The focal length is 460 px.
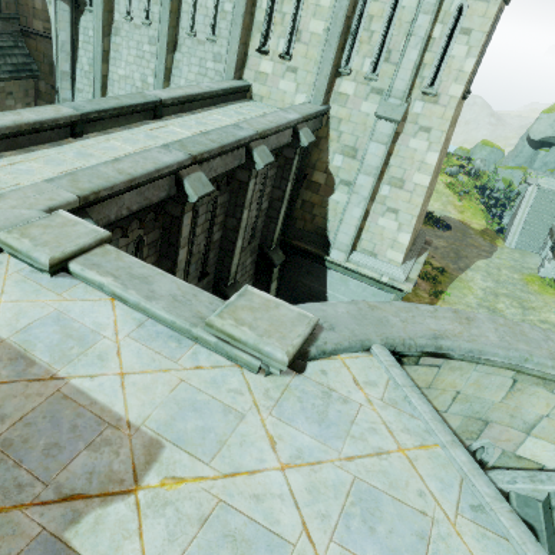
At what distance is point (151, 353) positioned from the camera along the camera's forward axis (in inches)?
185

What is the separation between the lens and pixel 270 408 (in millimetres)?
4489

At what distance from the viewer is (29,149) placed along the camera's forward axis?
934cm

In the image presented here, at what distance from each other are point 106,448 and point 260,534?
4.56ft

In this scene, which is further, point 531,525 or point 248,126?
point 248,126

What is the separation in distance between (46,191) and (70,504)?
5056mm

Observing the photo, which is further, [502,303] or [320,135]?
[502,303]

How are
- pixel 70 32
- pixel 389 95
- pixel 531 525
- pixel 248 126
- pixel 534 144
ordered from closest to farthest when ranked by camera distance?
pixel 531 525 < pixel 248 126 < pixel 389 95 < pixel 70 32 < pixel 534 144

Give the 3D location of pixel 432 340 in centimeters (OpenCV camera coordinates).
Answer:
(184, 77, 592)

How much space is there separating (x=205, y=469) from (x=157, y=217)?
22.9ft

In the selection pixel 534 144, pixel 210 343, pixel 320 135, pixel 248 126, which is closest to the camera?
pixel 210 343

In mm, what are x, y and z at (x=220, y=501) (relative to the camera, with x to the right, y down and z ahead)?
(-464, 1749, 3550)

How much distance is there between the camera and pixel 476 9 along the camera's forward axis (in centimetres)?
1436

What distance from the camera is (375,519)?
379cm

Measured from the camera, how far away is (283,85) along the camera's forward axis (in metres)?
17.3

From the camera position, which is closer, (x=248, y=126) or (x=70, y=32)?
(x=248, y=126)

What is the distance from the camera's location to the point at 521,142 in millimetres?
47917

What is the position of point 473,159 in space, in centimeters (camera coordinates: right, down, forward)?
(2081, -1273, 5326)

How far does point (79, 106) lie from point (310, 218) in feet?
33.6

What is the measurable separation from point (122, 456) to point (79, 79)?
21763mm

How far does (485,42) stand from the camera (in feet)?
50.2

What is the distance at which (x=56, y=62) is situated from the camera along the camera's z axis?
20.0 metres

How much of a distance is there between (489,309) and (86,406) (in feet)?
93.6
